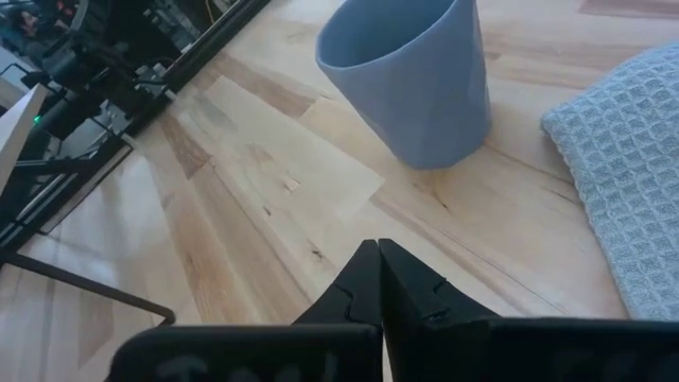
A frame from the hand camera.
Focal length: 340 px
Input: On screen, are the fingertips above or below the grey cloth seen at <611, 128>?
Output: below
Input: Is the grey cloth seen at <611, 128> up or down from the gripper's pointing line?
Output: up
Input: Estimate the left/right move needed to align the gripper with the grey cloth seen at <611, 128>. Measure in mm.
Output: 119 millimetres right
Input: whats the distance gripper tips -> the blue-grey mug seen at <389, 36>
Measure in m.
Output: 0.174 metres
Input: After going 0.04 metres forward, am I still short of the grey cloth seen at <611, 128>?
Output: yes
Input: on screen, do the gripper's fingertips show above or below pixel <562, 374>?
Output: above
